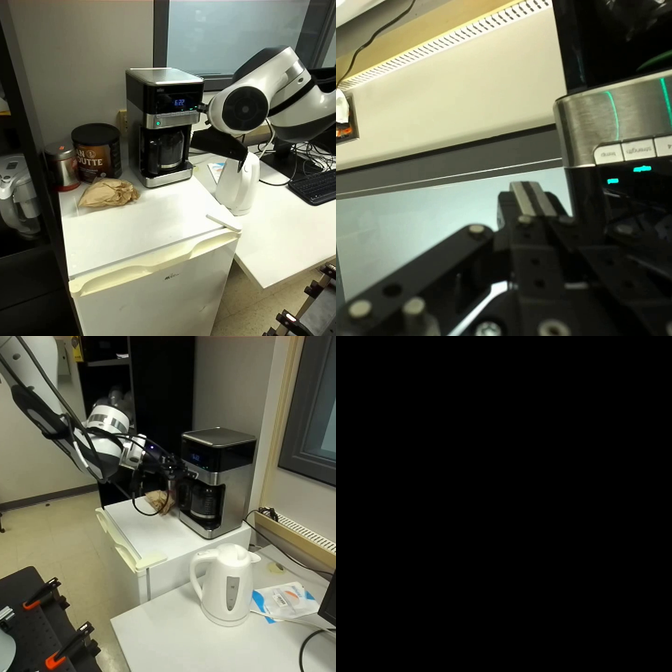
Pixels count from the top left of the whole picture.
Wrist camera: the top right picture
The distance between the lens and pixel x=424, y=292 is 90 millimetres.
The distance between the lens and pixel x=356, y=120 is 860 millimetres.
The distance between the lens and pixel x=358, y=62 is 770 millimetres.
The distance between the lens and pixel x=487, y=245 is 116 millimetres.
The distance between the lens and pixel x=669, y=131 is 195 millimetres.
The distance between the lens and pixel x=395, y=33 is 722 millimetres.
